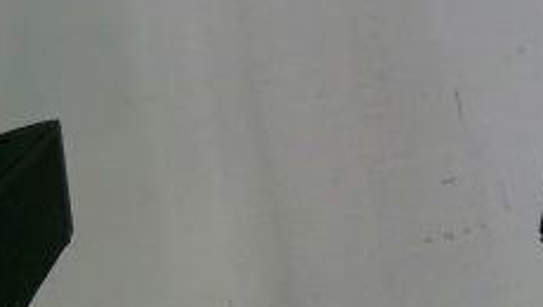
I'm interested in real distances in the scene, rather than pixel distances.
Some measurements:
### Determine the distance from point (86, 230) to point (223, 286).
About 7.3 cm.

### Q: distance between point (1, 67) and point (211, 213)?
About 12.8 cm.

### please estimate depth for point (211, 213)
About 25.8 cm.

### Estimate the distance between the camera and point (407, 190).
About 26.4 cm.

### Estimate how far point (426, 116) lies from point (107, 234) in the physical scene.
About 17.1 cm.

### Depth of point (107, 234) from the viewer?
About 25.4 cm.

